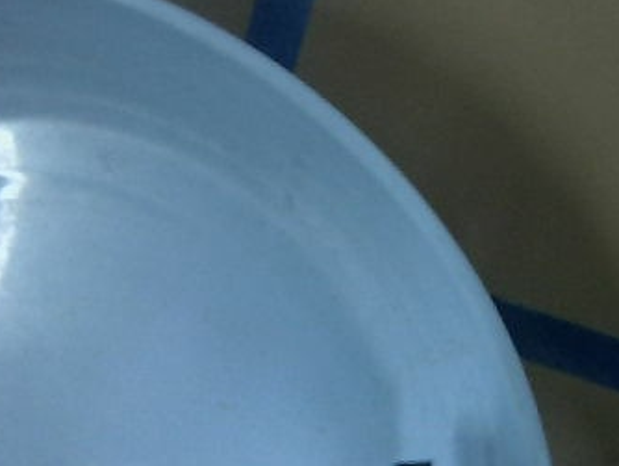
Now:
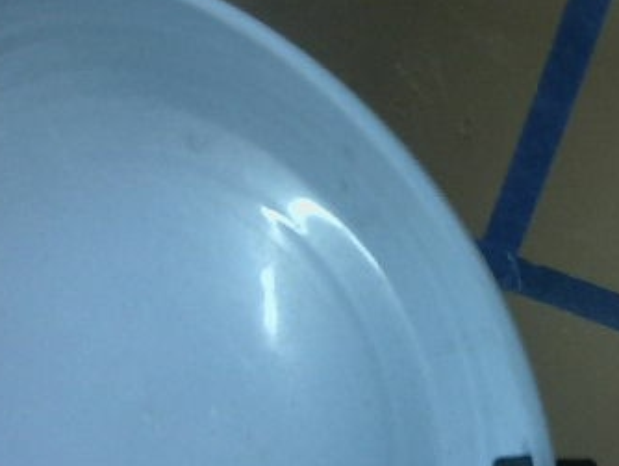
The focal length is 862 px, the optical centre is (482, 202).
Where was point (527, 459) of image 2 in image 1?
on the gripper
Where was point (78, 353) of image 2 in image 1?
out of view
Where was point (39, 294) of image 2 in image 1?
out of view
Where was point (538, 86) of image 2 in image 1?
out of view
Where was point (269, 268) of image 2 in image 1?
out of view
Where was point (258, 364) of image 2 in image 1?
out of view
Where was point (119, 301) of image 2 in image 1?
out of view
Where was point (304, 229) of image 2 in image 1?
out of view
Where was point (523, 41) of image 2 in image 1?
out of view
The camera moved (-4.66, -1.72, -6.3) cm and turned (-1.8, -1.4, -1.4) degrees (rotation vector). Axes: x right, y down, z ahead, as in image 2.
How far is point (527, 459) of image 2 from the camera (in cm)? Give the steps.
Match in image 1: it moves with the camera, so can't triangulate
Depth by eye ≈ 15.7 cm
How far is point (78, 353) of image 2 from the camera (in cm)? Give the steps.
Match in image 1: out of view, so can't triangulate
Depth by eye ≈ 17.3 cm
